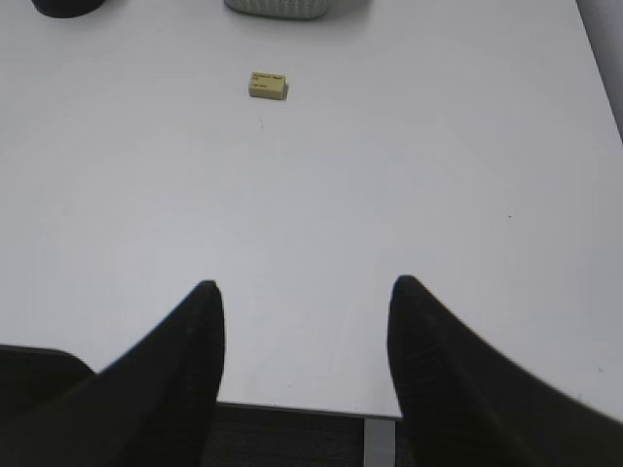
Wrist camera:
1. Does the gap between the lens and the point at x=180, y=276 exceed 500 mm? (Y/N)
N
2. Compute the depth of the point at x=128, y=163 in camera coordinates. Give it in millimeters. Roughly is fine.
398
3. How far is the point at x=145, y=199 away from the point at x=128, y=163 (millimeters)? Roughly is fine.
41
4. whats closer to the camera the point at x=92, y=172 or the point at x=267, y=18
point at x=92, y=172
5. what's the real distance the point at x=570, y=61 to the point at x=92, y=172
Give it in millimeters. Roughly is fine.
453
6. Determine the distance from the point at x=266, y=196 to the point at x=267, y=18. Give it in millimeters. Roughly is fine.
217
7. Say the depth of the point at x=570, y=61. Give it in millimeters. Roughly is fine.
470
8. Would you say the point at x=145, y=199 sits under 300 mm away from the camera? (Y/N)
N
